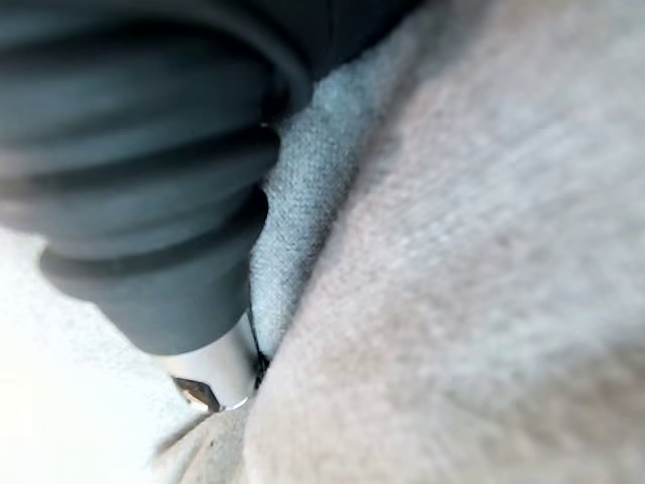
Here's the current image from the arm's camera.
From the viewpoint of this photo, the grey cushion at (484, 262) is four centimetres away.
Seen from the camera, point (124, 398) lies further off than point (582, 241) by about six centimetres.
Of point (145, 385) and point (597, 370), the camera is farther from point (145, 385).
